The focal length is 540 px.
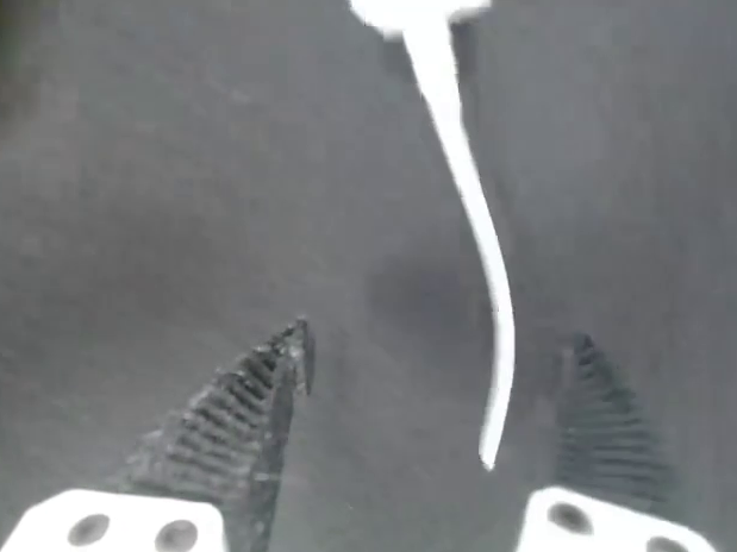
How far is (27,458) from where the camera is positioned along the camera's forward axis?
0.532 ft

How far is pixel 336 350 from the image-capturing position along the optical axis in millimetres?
156

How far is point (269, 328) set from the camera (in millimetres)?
152

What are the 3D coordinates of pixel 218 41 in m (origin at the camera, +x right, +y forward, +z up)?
(-0.037, 0.130, 0.057)

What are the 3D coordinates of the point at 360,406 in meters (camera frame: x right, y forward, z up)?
(-0.003, 0.161, -0.039)

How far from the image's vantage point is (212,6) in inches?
5.02

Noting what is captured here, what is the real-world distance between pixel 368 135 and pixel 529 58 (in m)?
0.044

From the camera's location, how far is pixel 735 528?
0.180 metres

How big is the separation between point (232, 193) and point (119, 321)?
4.9 centimetres

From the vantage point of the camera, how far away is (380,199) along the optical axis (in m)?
0.142

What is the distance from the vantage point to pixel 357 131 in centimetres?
13.7

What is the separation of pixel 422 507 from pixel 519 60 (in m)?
0.134

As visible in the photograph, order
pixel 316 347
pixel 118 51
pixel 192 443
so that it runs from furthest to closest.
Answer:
pixel 316 347 → pixel 118 51 → pixel 192 443

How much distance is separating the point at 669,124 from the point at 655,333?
0.058m

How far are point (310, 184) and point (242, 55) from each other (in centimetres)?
3.5

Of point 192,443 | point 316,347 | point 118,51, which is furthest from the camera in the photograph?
point 316,347

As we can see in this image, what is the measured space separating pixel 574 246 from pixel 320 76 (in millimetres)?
81

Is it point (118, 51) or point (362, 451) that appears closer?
point (118, 51)

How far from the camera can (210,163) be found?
5.43 inches

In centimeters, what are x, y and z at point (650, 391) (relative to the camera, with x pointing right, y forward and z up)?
(8.4, 16.3, -3.4)

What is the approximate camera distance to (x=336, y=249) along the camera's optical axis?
146 mm

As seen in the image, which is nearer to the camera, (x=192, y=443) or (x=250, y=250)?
(x=192, y=443)

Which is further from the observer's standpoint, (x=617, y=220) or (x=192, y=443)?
(x=617, y=220)
